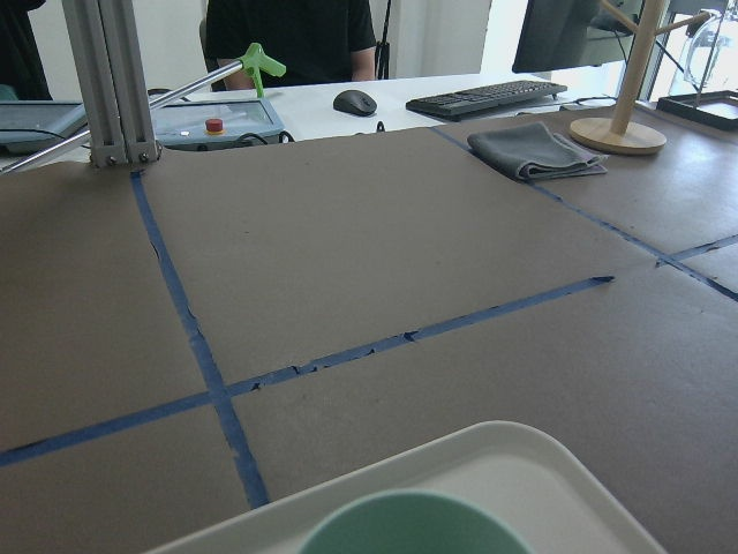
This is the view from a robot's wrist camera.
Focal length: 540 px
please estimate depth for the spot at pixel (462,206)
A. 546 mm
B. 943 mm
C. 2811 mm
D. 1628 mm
A
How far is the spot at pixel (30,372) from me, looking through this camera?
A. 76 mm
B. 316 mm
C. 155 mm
B
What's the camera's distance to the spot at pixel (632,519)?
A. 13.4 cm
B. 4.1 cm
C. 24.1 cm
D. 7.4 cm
C
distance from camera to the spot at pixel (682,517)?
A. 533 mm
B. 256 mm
B
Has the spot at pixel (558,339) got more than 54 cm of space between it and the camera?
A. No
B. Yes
A
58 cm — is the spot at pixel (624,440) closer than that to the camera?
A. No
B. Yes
B
